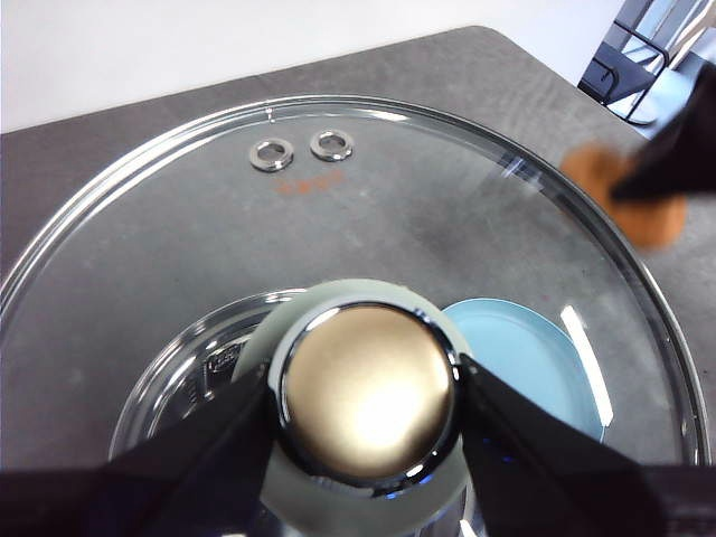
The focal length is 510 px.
The depth of the point at column 53, row 403 exceeds that of the point at column 483, row 493 by 13 inches.
Given the point at column 204, row 144 and the point at column 217, row 55, the farther one from the lens is the point at column 217, row 55.
In terms of distance to the camera, between the point at column 590, row 426 and the point at column 567, row 336 the larger belongs to the point at column 567, row 336.
Going straight from the point at column 53, row 403 to the point at column 217, row 55 covers 20 inches.
Looking through the camera, the point at column 502, row 139 is about 9 inches away.
